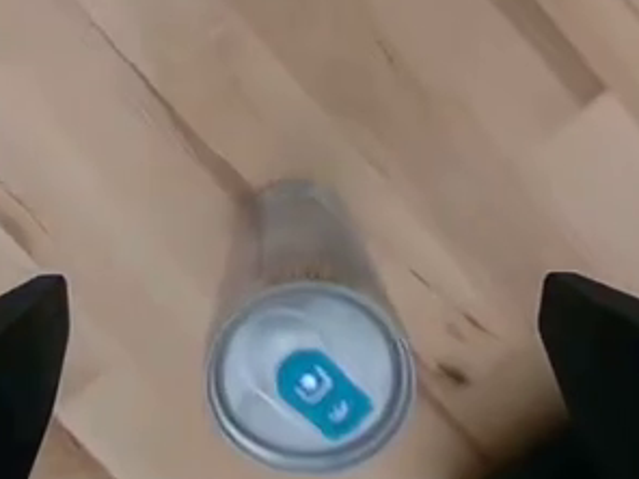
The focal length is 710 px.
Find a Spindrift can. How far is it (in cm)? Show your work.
Location: (311, 372)
Endpoints: (214, 326), (400, 326)
Apparent size = 400 - 214 = 186 px
Actual size: about 4.5 cm
Depth = focal length * actual size / apparent size = 710 * 4.5 / 186 = 17.2 cm
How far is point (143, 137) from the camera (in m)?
0.297
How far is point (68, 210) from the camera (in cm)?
30.4
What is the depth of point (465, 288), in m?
0.301
